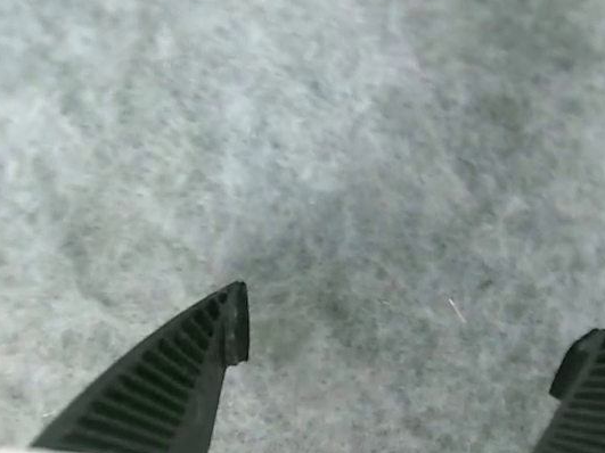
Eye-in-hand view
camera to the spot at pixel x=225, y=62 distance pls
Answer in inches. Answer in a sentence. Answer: It's about 4.7 in away.
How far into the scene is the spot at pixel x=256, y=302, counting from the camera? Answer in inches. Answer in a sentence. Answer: It's about 5.1 in away.
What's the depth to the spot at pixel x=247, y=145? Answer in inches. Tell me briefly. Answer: 4.9 in from the camera.
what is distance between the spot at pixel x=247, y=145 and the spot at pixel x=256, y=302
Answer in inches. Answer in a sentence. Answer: It comes to 1.5 in.
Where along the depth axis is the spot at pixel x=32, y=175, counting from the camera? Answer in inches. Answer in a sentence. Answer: That's 4.6 in.
